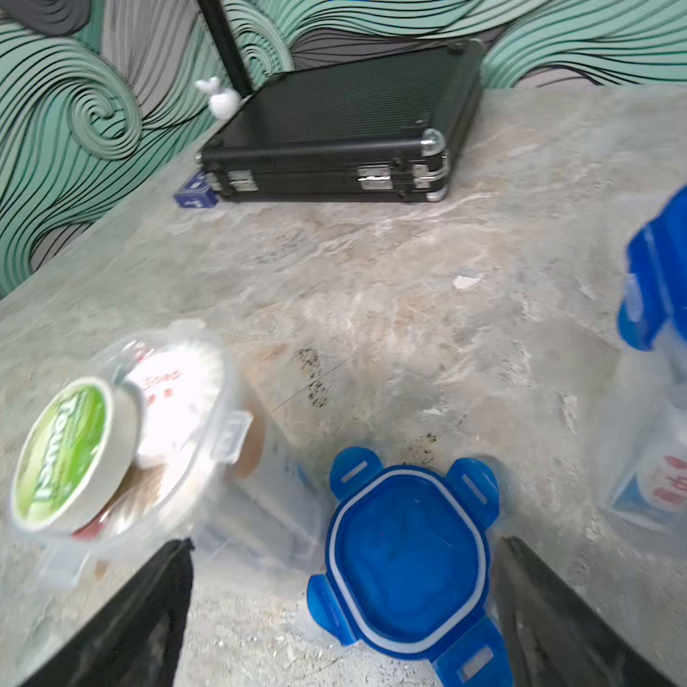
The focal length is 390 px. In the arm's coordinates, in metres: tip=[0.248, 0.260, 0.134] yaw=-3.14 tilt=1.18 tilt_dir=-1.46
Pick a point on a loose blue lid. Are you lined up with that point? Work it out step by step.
Loose blue lid: pixel (407, 552)
Going straight down, the gripper lands at: (405, 627)
Error right in the picture ≈ 0.004 m
Error up in the picture ≈ 0.032 m
Picture right, in the arm's axes = (cos(yaw), sin(yaw)) = (cos(-3.14), sin(-3.14)) = (-1.000, -0.002)
Picture up, in the arm's axes = (-sin(yaw), cos(yaw)) = (0.002, -1.000)
Move = error right × picture right + error up × picture up = 0.004 × (-1.000, -0.002) + 0.032 × (0.002, -1.000) = (-0.004, -0.032) m
Goal = tip + move = (0.248, 0.260) + (-0.004, -0.032) = (0.244, 0.228) m
Length of the move = √((-0.004)² + (-0.032)²) = 0.032 m
Lined up (within 0.02 m)? 0.032 ≥ 0.02, so no
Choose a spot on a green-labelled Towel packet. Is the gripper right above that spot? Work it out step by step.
Green-labelled Towel packet: pixel (67, 452)
Going straight down, the gripper lands at: (405, 627)
Error right in the picture ≈ -0.087 m
Error up in the picture ≈ 0.030 m
Picture right, in the arm's axes = (cos(yaw), sin(yaw)) = (cos(-3.14), sin(-3.14)) = (-1.000, -0.002)
Picture up, in the arm's axes = (-sin(yaw), cos(yaw)) = (0.002, -1.000)
Move = error right × picture right + error up × picture up = -0.087 × (-1.000, -0.002) + 0.030 × (0.002, -1.000) = (0.087, -0.030) m
Goal = tip + move = (0.248, 0.260) + (0.087, -0.030) = (0.335, 0.230) m
Length of the move = √(0.087² + (-0.030)²) = 0.092 m
Lined up (within 0.02 m)? 0.092 ≥ 0.02, so no
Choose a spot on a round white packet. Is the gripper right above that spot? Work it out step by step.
Round white packet: pixel (178, 387)
Going straight down, the gripper lands at: (405, 627)
Error right in the picture ≈ -0.056 m
Error up in the picture ≈ 0.051 m
Picture right, in the arm's axes = (cos(yaw), sin(yaw)) = (cos(-3.14), sin(-3.14)) = (-1.000, -0.002)
Picture up, in the arm's axes = (-sin(yaw), cos(yaw)) = (0.002, -1.000)
Move = error right × picture right + error up × picture up = -0.056 × (-1.000, -0.002) + 0.051 × (0.002, -1.000) = (0.056, -0.051) m
Goal = tip + move = (0.248, 0.260) + (0.056, -0.051) = (0.304, 0.209) m
Length of the move = √(0.056² + (-0.051)²) = 0.076 m
Lined up (within 0.02 m)? 0.076 ≥ 0.02, so no
